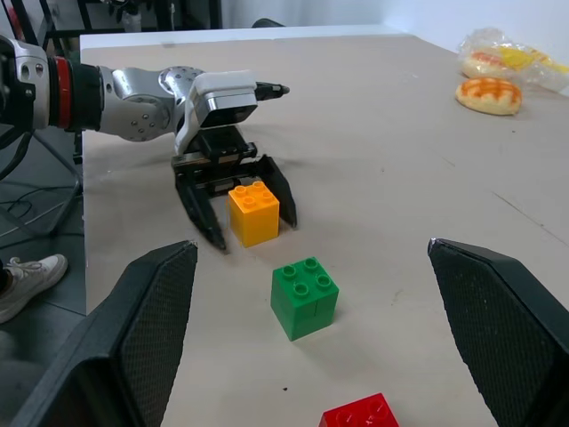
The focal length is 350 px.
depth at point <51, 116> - 28.0 cm
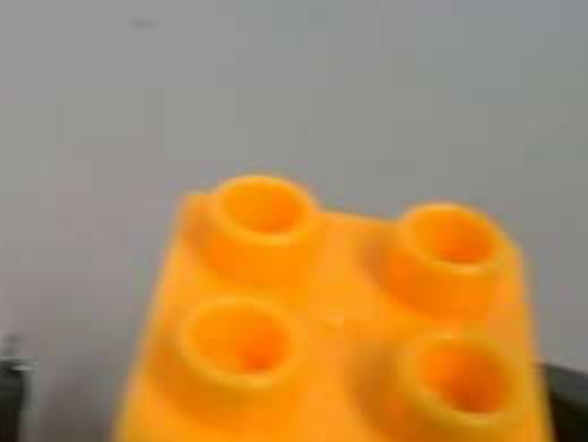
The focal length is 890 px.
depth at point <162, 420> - 6.6 cm
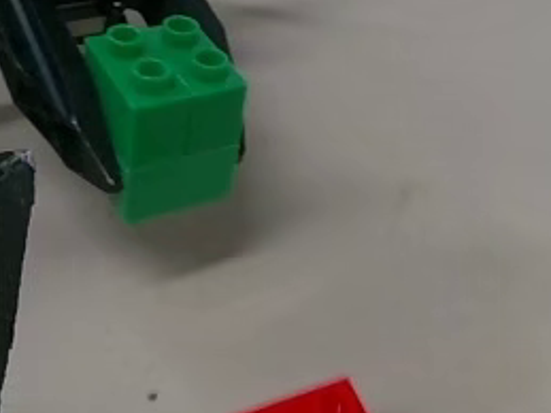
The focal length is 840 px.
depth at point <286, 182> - 27.1 cm
